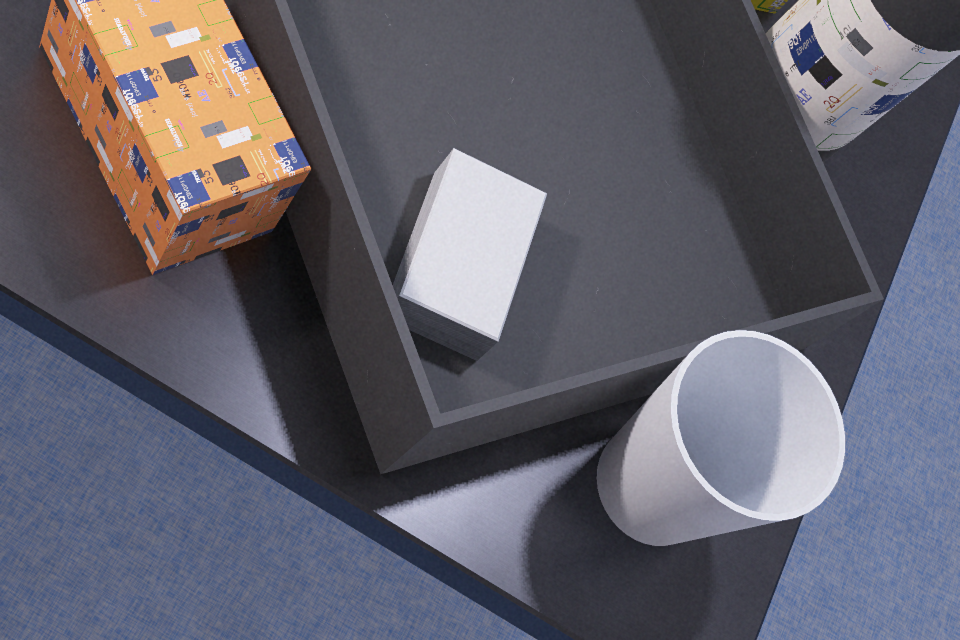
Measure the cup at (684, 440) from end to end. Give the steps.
Real size: about 12.2 cm
Endpoints: (599, 459), (838, 408)
Size in the image = sqrt((838 - 599)^2 + (459 - 408)^2) = 244 px
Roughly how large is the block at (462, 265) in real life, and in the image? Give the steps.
Real size: about 9.3 cm
Endpoints: (435, 340), (498, 170)
Size in the image = sqrt((498 - 435)^2 + (340 - 170)^2) = 181 px
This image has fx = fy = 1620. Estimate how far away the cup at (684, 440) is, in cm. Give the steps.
Depth = focal length * real size / size in the image = 1620 * 12.2 / 244 = 81.0 cm
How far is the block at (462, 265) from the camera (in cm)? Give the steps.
Depth = focal length * real size / size in the image = 1620 * 9.3 / 181 = 83.2 cm
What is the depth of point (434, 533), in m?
0.769
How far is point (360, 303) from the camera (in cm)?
74.4
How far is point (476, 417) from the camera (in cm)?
71.8
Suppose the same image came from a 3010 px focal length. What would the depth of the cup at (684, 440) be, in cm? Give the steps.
Depth = focal length * real size / size in the image = 3010 * 12.2 / 244 = 150.5 cm
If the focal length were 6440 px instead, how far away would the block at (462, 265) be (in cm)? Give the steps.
Depth = focal length * real size / size in the image = 6440 * 9.3 / 181 = 330.9 cm
